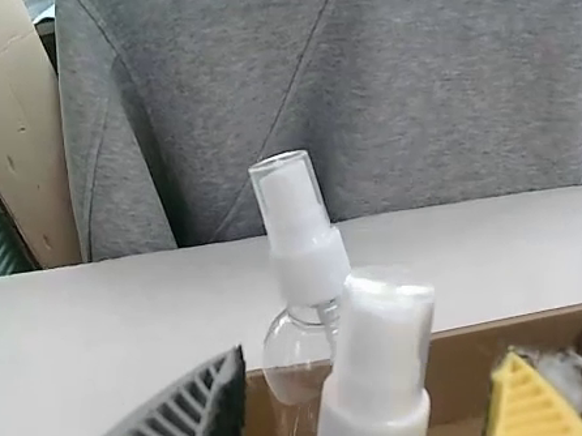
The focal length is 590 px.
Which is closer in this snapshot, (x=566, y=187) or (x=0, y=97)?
(x=566, y=187)

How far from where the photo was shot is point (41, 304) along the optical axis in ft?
1.268

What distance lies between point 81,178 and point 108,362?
0.469 ft

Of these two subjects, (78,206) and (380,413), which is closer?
(380,413)

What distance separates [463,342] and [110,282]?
0.245m

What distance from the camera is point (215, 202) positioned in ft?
1.423

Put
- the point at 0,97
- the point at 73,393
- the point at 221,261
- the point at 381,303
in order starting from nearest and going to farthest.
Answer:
the point at 381,303 < the point at 73,393 < the point at 221,261 < the point at 0,97

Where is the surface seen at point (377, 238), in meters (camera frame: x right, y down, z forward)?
(0.058, 0.014, 0.391)

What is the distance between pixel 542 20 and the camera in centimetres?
36.1

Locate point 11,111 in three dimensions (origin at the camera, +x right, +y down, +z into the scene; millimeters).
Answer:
(-535, -203, 1139)

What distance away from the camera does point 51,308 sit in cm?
38.0

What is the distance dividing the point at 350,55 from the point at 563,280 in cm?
18.2

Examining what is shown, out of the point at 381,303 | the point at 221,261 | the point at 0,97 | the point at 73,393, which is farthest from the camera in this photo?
the point at 0,97

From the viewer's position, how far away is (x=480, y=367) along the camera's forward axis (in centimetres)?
25.2

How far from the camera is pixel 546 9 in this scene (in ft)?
1.175

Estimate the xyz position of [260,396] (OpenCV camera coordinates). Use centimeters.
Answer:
(-1.2, 7.2, 23.4)

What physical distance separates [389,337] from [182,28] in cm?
30.1

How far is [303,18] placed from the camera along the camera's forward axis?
1.175ft

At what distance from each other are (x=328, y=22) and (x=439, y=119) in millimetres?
96

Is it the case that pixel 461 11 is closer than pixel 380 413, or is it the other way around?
pixel 380 413

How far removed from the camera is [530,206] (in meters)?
0.398

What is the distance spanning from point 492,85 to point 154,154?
0.235 m

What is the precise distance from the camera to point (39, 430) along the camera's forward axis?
0.965 ft
